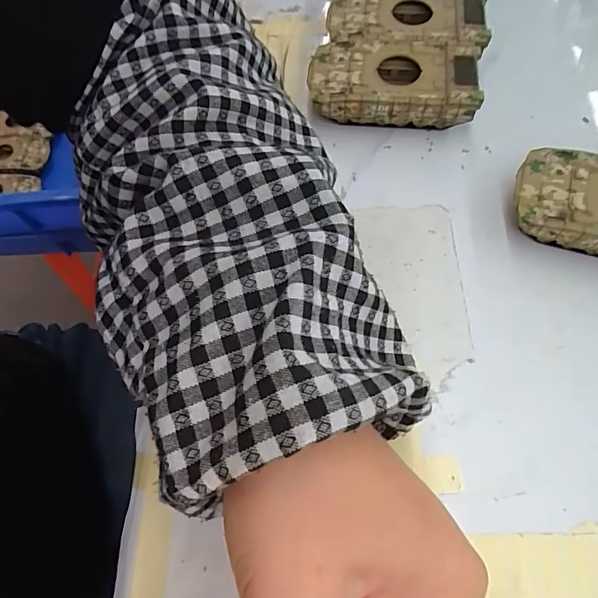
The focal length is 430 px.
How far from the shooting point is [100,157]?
0.196m

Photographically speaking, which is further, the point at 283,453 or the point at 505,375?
the point at 505,375

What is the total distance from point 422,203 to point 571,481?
0.153m

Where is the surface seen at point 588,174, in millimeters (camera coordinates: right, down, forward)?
(145, -62, 218)

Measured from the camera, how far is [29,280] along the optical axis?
2.402ft

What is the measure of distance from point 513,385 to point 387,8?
0.237m

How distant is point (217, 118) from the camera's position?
17.9 cm

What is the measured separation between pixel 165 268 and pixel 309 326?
0.172ft

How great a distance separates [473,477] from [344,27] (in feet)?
0.866

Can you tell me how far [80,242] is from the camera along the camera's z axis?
553 mm

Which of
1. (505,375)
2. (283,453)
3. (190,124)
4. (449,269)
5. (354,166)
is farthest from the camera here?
(354,166)

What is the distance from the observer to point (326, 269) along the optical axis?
13.7 centimetres

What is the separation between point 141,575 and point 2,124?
57.2 cm

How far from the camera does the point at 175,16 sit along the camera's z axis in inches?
7.47

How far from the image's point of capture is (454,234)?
0.236 m

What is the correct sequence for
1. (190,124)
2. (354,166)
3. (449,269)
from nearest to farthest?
(190,124)
(449,269)
(354,166)

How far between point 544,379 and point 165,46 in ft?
0.759

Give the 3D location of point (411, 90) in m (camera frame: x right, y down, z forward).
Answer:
(0.063, -0.117, 0.243)

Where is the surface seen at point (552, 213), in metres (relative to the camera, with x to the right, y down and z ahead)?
(0.125, -0.042, 0.214)

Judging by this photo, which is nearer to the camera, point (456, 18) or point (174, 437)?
point (174, 437)

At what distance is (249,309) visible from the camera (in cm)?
12.8

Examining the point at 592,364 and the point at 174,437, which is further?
the point at 592,364

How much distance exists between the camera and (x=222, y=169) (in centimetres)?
15.2
